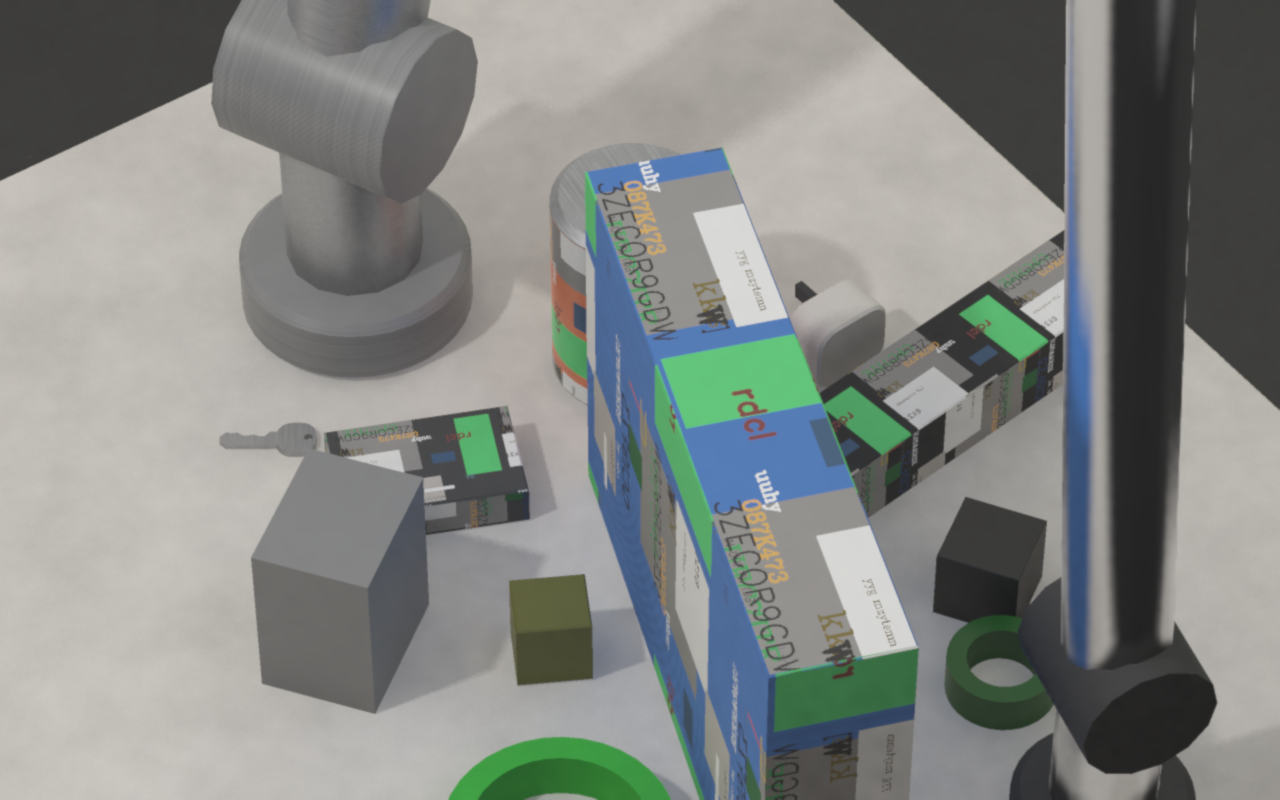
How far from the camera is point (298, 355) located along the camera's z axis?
2.274 m

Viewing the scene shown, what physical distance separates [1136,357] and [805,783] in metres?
0.240

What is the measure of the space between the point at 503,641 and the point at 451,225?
0.753ft

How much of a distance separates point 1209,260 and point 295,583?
1.591m

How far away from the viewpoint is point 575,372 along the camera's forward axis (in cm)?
225.3

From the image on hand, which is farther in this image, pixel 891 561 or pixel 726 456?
pixel 891 561

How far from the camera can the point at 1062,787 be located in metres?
2.049

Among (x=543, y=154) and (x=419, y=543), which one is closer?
(x=419, y=543)

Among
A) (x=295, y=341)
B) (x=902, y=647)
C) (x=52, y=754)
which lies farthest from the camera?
(x=295, y=341)

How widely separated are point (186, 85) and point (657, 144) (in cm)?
136.4

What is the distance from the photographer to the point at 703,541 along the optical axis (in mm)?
1987

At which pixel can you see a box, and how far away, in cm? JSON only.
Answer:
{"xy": [735, 501], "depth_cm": 196.8}

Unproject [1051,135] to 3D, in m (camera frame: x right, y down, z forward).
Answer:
(0.306, -0.197, 3.664)

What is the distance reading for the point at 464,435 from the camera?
2.228 metres

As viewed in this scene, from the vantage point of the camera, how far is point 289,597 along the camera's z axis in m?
2.104

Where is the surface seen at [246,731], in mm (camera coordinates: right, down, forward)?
(-171, 144, 2136)

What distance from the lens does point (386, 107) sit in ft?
7.091

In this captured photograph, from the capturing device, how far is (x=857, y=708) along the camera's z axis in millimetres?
1934
